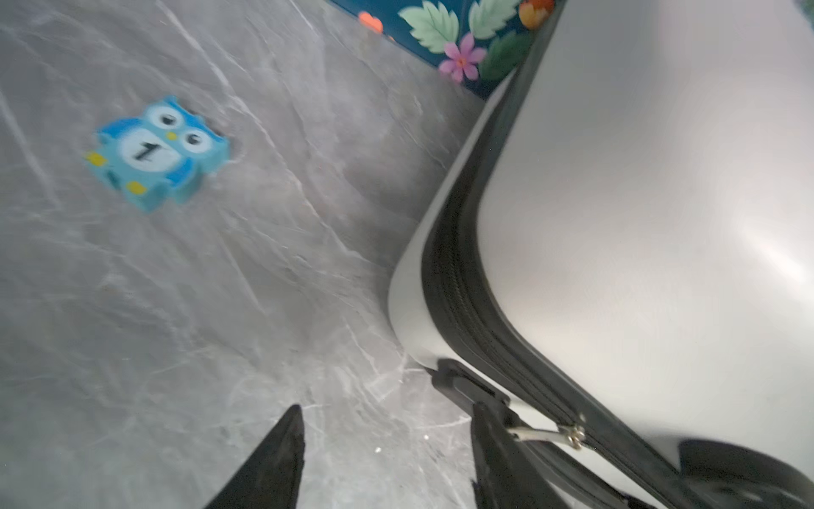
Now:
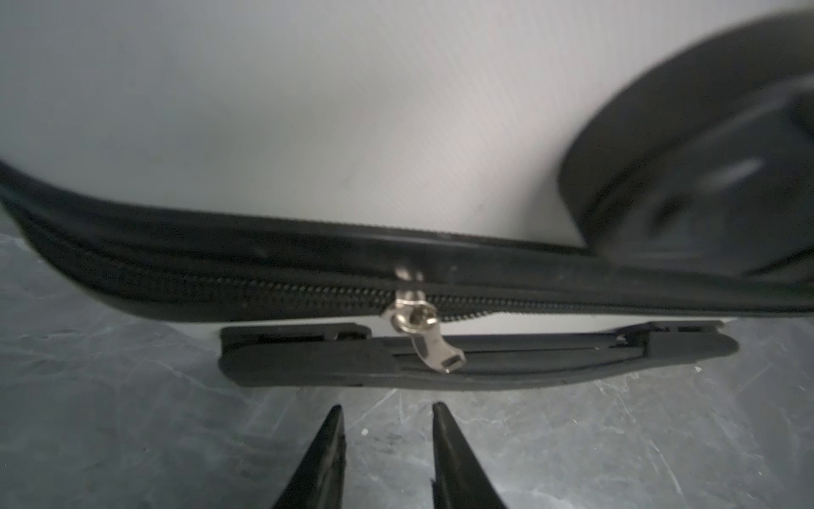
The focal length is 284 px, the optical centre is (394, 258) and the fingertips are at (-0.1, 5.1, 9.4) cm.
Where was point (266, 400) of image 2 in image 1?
[384, 376]
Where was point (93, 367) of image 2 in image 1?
[310, 291]
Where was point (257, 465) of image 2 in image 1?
[366, 412]
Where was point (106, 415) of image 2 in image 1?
[307, 324]
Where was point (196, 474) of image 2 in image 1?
[337, 393]
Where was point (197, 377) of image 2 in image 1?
[355, 335]
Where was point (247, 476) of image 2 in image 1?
[359, 414]
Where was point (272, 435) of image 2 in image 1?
[380, 400]
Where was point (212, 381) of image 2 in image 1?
[362, 343]
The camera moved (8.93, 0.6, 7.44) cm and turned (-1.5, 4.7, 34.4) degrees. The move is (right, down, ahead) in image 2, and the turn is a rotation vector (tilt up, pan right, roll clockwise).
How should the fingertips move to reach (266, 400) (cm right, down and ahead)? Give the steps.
In image 1: (384, 376)
Lens distortion: small
Without the rotation = (384, 376) rotated by (1.5, -4.7, -34.4) degrees = (428, 359)
Disparity in x = 428 - 266 = 162 px
Pixels from centre = 428 - 394 = 34 px
Depth = (focal length × move right - pixels from centre × move ahead) / disparity = (284 × 8.93 - 34 × 7.44) / 162 = (2536.12 - 252.96) / 162 = 2283.16 / 162 = 14.1 cm
Right of the camera ≈ -6.3 cm
Down from the camera ≈ 6.6 cm
From the fingertips = (right, down, depth) - fingertips = (-6.3, 6.6, 14.1) - (-0.1, 5.1, 9.4) = (-6.2, 1.5, 4.7) cm
Between the fingers? no
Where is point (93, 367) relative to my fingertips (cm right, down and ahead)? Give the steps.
In image 1: (310, 291)
Lens distortion: small
Without the rotation = (310, 291) rotated by (1.5, -4.7, -34.4) degrees = (318, 334)
Disparity in x = 318 - 93 = 225 px
Pixels from centre = 318 - 394 = -76 px
Depth = (focal length × move right - pixels from centre × move ahead) / disparity = (284 × 8.93 - (-76) × 7.44) / 225 = (2536.12 - (-565.44)) / 225 = 3101.56 / 225 = 13.8 cm
Right of the camera ≈ -14.7 cm
Down from the camera ≈ 5.0 cm
From the fingertips = (right, down, depth) - fingertips = (-14.7, 5.0, 13.8) - (-0.1, 5.1, 9.4) = (-14.6, -0.1, 4.4) cm
Between the fingers? no
